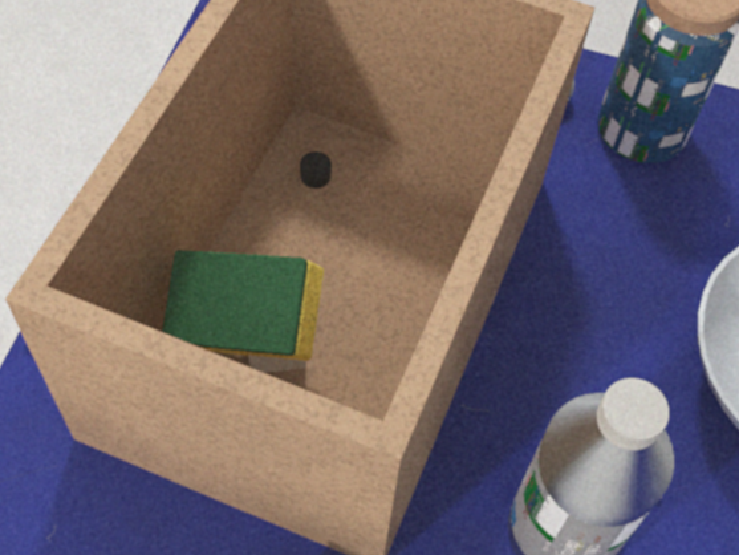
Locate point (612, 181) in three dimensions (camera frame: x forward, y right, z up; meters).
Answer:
(0.779, 0.172, 0.068)

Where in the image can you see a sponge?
[244, 303]

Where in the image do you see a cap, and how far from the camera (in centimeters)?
(315, 170), 75.1 centimeters

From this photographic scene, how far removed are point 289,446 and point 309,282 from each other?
5.02 inches

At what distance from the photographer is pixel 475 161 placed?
765 mm

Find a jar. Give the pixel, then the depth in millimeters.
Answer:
(671, 55), 689 millimeters

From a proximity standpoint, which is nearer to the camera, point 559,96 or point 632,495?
point 632,495

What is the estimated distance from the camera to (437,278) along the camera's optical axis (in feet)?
2.39

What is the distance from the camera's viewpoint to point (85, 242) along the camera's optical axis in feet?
1.79

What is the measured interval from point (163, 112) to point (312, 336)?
15.2 cm

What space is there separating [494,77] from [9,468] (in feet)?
1.24

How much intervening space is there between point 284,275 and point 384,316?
11.0 centimetres

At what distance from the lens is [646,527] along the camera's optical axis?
0.65 metres

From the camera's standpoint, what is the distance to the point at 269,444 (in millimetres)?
534

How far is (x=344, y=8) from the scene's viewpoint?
694 millimetres

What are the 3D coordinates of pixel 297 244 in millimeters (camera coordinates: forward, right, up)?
(737, -48, 22)

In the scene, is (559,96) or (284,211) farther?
(284,211)

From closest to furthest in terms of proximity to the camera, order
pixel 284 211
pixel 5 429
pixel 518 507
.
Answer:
1. pixel 518 507
2. pixel 5 429
3. pixel 284 211

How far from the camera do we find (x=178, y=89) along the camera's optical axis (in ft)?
1.92

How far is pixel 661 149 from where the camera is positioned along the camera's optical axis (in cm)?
76.8
